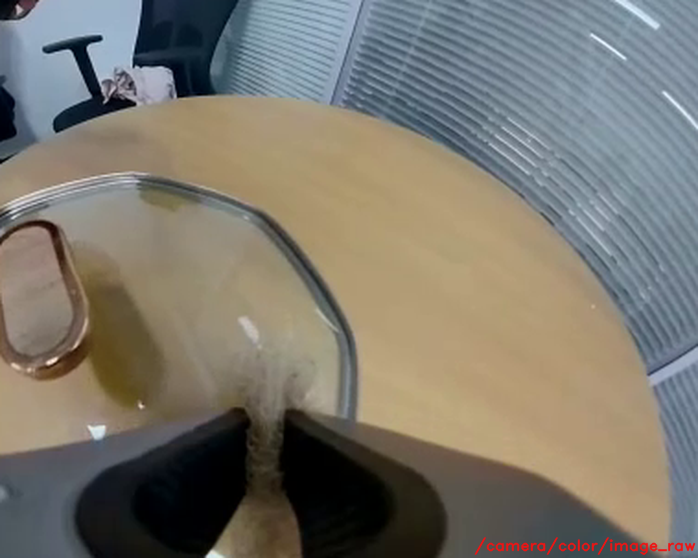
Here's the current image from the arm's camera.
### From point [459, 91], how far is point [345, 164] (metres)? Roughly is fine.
0.45 meters

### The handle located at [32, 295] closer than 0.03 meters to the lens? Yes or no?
No

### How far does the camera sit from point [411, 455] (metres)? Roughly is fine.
0.07 meters

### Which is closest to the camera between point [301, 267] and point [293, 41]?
Point [301, 267]

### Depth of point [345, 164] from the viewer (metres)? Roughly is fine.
0.34 meters

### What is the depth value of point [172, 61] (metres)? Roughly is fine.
0.51 meters

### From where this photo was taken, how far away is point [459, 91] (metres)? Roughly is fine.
0.57 meters

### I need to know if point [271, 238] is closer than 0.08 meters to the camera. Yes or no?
No

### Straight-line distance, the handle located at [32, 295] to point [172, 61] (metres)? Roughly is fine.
0.81 meters

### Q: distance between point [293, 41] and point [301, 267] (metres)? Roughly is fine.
0.91 meters

